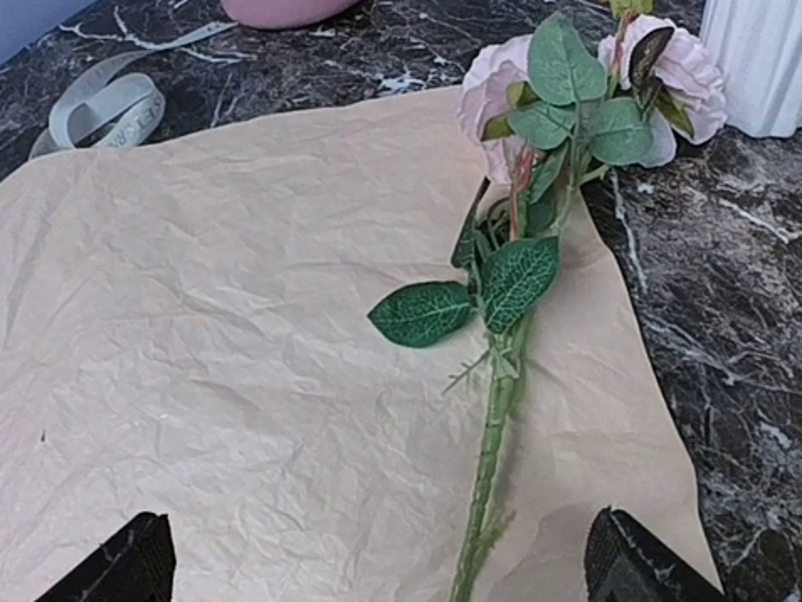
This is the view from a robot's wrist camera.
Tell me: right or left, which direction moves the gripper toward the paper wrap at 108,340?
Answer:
left
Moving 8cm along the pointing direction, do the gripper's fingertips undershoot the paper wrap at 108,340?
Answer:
yes
